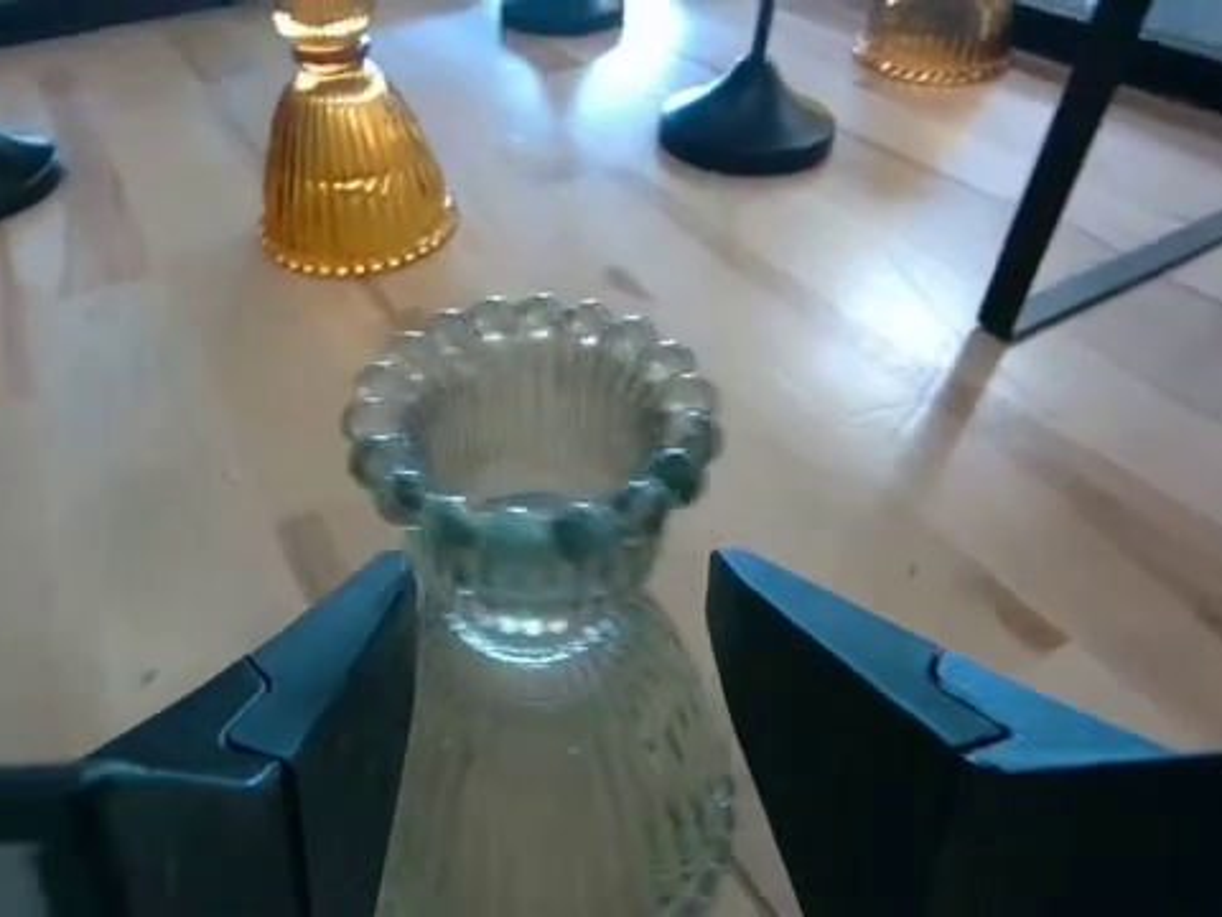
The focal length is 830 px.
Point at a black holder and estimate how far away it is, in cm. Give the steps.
Pixel: (742, 128)
Opposite edges: (662, 144), (785, 84)
Size in pixels = sqrt((785 - 662)^2 + (144 - 84)^2) = 137 px
Actual size ≈ 5.0 cm
Distance from the camera = focal length * actual size / size in pixels = 830 * 5.0 / 137 = 30.3 cm
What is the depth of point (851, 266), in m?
0.261
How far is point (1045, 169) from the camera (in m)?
0.198
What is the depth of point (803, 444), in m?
0.203
